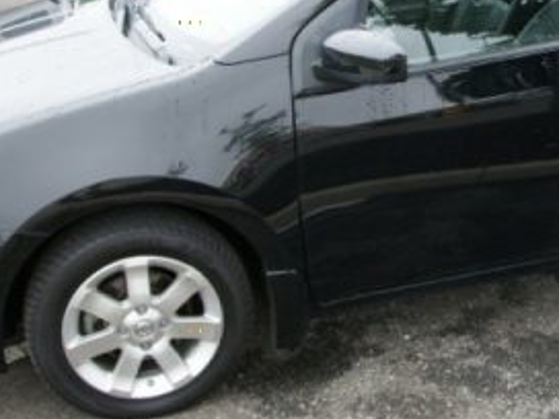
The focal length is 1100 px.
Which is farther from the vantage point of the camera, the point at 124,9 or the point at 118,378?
the point at 124,9

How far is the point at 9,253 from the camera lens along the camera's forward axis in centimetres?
317

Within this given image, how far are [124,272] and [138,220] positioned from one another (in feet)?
0.53

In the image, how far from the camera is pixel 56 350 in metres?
3.31

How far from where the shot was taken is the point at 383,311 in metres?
4.04

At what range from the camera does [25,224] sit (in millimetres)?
3137

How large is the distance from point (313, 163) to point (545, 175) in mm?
780

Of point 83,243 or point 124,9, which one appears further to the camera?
point 124,9

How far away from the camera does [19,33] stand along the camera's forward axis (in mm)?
3945

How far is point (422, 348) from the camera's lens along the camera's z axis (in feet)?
12.4

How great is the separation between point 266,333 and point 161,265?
26.1 inches

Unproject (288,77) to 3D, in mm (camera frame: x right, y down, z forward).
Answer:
(26, -387, 3221)

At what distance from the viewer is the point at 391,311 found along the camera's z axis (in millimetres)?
4036

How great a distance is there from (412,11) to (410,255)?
765mm

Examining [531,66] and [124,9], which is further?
[124,9]

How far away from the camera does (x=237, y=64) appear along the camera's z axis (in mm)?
3226

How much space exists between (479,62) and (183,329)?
120 cm

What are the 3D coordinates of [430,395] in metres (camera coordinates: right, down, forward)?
(0.48, 0.59, 3.51)

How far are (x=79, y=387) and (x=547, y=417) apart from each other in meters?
1.39

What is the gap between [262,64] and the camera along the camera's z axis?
10.6 feet

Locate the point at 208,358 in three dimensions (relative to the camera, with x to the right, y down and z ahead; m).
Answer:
(-0.21, 0.44, 3.43)
